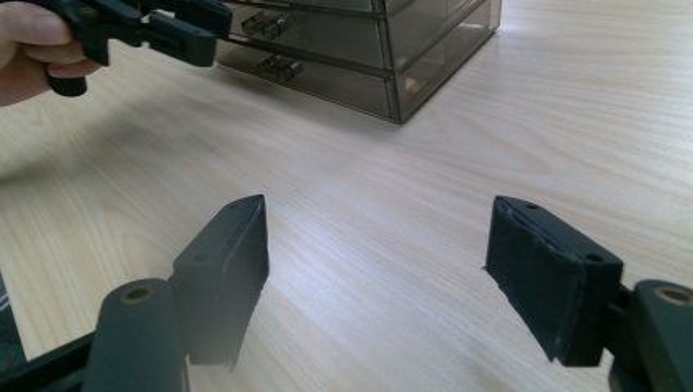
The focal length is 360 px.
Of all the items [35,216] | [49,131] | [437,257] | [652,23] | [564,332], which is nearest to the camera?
[564,332]

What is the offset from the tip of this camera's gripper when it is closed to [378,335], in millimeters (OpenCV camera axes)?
(5, 52, 36)

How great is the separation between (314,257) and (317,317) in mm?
32

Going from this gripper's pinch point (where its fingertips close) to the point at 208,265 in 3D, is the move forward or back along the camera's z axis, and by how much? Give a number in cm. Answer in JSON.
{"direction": "back", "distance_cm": 4.6}

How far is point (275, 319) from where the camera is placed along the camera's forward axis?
0.538ft

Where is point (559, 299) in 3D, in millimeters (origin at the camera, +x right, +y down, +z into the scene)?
(43, 21, 71)

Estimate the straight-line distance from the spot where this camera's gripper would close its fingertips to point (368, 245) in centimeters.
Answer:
6.8

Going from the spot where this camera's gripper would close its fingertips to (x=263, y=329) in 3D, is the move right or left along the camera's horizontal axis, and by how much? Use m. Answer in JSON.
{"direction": "left", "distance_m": 0.046}

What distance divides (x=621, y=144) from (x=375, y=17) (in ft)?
0.469

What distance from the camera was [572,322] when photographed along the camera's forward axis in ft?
0.227

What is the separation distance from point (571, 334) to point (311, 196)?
155 millimetres

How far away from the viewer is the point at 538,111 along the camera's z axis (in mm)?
210

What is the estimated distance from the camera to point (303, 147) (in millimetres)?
240

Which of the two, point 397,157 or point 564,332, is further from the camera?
point 397,157

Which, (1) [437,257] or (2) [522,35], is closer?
(1) [437,257]

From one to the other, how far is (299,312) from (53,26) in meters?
0.209

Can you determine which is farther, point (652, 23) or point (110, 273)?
point (652, 23)

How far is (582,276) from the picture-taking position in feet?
0.214

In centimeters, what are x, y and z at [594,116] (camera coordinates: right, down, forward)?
(13.9, -4.4, 19.7)

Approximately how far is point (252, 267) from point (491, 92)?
0.204 metres

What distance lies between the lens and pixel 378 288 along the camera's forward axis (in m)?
0.162

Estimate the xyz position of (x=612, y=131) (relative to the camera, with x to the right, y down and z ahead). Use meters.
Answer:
(0.142, -0.034, 0.188)

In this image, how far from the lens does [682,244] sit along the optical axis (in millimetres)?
143

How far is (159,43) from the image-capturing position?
22.1 centimetres

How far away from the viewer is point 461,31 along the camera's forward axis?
0.237 m

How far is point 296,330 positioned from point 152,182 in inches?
6.63

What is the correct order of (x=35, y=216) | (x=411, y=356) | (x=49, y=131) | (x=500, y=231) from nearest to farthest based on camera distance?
(x=500, y=231), (x=411, y=356), (x=35, y=216), (x=49, y=131)
